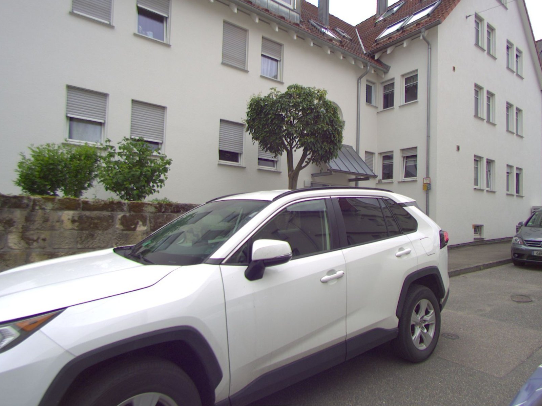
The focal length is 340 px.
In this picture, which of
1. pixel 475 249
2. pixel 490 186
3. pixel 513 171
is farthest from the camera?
pixel 513 171

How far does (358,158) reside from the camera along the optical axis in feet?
38.9

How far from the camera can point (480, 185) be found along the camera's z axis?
13171 mm

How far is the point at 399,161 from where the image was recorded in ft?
41.0

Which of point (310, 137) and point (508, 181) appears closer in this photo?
point (310, 137)

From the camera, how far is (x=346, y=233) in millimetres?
3904

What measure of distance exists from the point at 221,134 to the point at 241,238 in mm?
6098

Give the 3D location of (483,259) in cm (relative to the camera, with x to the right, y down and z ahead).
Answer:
(564, 144, 877)

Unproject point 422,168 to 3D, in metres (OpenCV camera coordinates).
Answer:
(5.34, -1.18, 11.69)

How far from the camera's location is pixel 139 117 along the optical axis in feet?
26.9

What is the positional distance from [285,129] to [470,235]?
8.85 meters

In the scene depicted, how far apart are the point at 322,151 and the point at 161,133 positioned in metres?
4.04

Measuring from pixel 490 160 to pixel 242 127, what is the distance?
11069mm

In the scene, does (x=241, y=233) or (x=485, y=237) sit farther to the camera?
(x=485, y=237)

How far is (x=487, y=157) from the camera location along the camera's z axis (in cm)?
1327

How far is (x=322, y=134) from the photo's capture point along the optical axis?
8.05 metres

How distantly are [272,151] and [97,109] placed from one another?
4.23 metres

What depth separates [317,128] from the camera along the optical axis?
7854 mm

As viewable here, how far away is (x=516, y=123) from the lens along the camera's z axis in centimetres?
1505

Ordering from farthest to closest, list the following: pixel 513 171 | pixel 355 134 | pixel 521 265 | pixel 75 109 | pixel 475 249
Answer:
pixel 513 171 > pixel 355 134 > pixel 475 249 > pixel 521 265 > pixel 75 109

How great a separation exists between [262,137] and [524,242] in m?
7.14

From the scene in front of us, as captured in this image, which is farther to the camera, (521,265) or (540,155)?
(540,155)

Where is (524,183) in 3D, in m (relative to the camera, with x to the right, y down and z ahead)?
(12.04, -0.87, 15.65)
